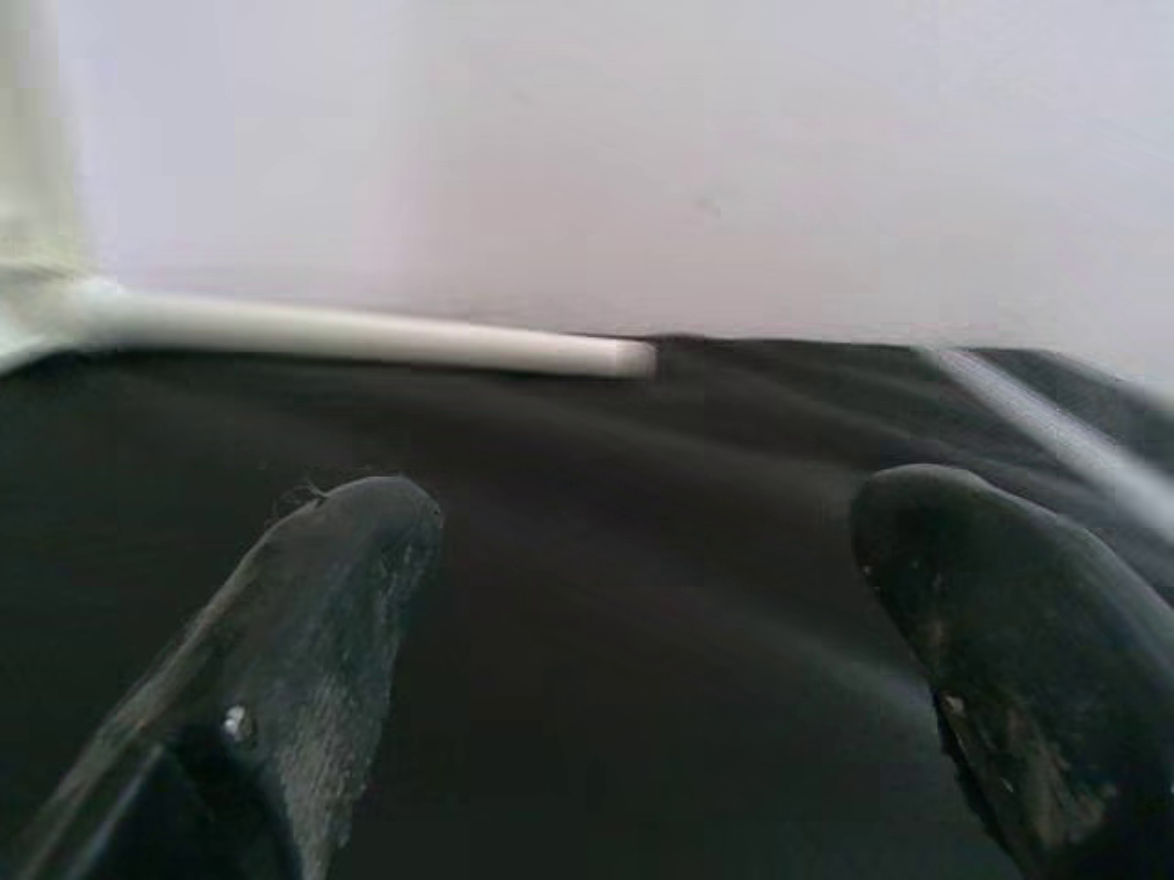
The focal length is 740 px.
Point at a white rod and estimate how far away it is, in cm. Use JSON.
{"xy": [116, 316], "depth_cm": 48.6}
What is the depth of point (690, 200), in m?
0.615
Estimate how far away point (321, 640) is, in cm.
6.6
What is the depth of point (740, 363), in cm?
60.3
